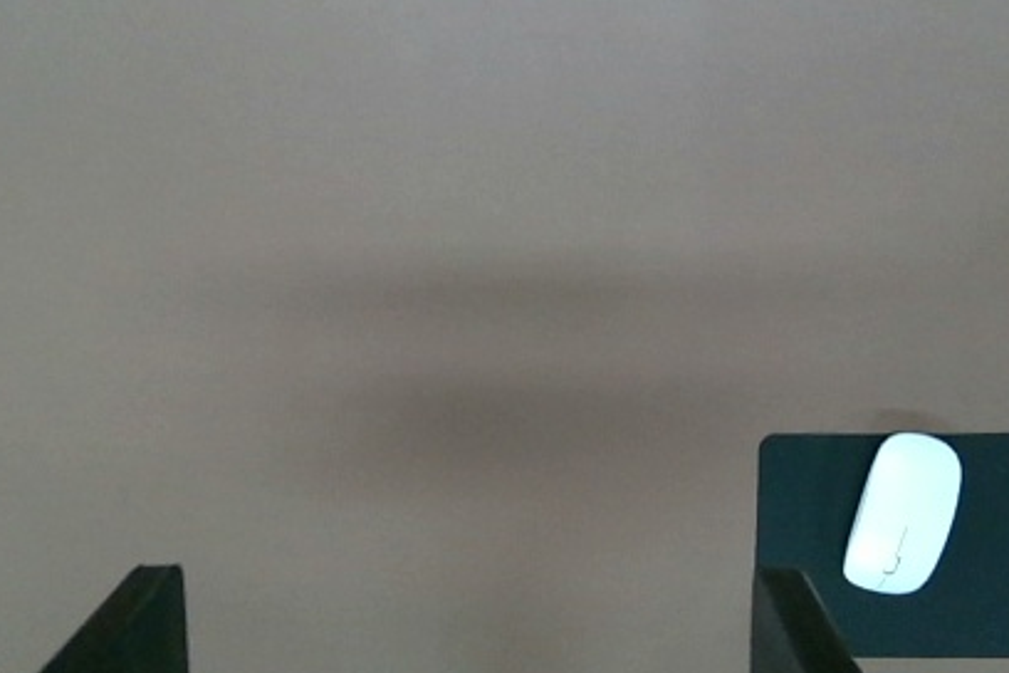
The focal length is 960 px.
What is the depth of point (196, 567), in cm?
66.1
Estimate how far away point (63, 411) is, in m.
0.644
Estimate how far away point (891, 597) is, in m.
0.643
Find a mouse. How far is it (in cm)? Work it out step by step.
Location: (908, 501)
Opposite edges: (883, 592), (927, 437)
Span in the image = √((927 − 883)² + (592 − 437)²) = 161 px
Physical span ≈ 10.9 cm
Distance from the camera = focal length × physical span ÷ span in the image = 960 × 10.9 ÷ 161 = 65.0 cm
